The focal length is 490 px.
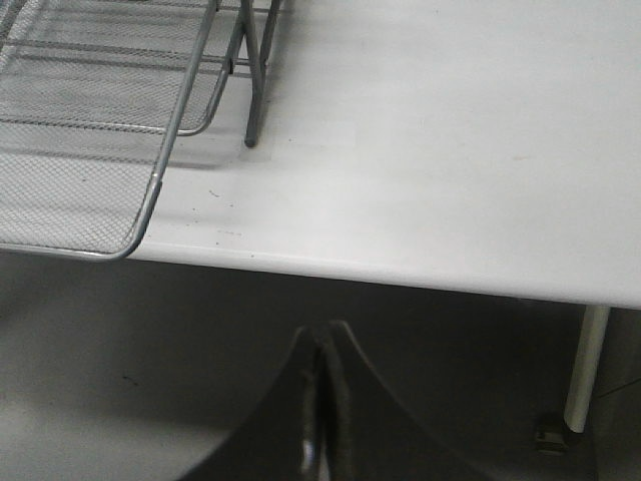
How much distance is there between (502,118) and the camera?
0.461m

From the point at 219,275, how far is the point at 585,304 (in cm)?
82.1

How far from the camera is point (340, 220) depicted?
414mm

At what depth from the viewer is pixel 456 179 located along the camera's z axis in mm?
430

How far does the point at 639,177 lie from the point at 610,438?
63.1cm

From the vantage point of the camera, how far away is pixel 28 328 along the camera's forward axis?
1.132 metres

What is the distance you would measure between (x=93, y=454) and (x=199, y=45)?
948 mm

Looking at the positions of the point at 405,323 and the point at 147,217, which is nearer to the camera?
the point at 147,217

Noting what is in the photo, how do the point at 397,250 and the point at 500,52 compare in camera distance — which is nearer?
the point at 397,250

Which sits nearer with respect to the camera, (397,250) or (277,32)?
(397,250)

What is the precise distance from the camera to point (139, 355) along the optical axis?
107.9cm

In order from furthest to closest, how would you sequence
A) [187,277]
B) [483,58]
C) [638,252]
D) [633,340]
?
1. [187,277]
2. [633,340]
3. [483,58]
4. [638,252]

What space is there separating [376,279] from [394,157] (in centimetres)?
11.8

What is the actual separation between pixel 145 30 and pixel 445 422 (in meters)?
0.845

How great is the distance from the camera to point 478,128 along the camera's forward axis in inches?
17.98

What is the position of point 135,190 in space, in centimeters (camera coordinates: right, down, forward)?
(-16.0, -3.3, 43.6)

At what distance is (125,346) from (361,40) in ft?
2.847

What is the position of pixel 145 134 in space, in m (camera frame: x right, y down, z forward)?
(-0.161, -0.088, 0.465)

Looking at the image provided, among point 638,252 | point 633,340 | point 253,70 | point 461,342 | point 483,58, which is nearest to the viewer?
point 638,252

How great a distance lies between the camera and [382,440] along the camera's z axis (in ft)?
0.224

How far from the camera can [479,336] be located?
102.0cm

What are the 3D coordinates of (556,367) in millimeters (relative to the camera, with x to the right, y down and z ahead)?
(471, 273, 982)

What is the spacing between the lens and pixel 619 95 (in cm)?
47.0
